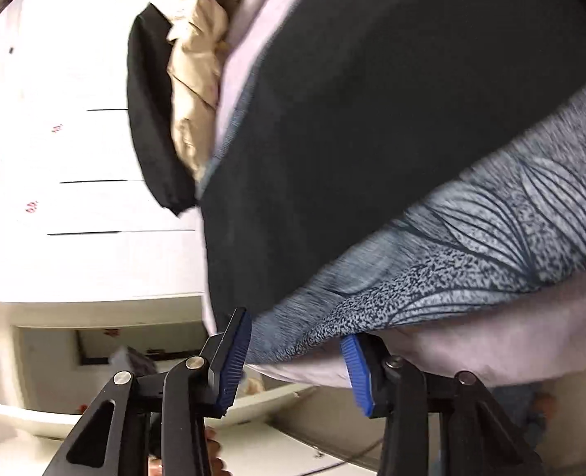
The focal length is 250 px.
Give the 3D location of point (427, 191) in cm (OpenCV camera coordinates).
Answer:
(4.7, -1.7, 7.9)

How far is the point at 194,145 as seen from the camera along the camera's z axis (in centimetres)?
45.5

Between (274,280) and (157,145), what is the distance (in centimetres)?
46.0

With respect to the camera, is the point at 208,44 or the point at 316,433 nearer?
the point at 208,44

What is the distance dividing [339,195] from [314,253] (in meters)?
0.039

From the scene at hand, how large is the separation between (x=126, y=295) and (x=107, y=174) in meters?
0.823

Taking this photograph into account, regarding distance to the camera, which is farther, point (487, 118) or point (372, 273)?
point (372, 273)

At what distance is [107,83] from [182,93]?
2.006 meters

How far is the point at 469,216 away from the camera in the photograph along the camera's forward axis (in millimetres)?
67

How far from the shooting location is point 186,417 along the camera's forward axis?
1.96 inches

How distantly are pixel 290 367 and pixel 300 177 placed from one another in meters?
0.128

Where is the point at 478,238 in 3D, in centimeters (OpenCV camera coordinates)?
(6.0, -0.1, 6.6)

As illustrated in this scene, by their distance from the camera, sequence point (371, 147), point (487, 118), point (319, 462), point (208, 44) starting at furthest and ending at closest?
point (319, 462)
point (208, 44)
point (371, 147)
point (487, 118)

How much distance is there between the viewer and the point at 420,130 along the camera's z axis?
0.252 ft

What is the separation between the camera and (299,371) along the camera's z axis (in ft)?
0.506

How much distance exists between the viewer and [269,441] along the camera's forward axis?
1.171 meters

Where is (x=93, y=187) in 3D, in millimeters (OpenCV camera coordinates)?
(-1279, -342, 1224)

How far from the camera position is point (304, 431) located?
4.041 ft

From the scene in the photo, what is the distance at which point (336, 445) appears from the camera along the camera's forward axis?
0.990 metres

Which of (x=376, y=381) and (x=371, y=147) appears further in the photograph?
(x=371, y=147)

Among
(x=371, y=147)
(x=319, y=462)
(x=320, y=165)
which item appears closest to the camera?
(x=371, y=147)

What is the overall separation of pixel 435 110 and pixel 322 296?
4.24 inches

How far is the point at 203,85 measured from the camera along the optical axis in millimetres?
412
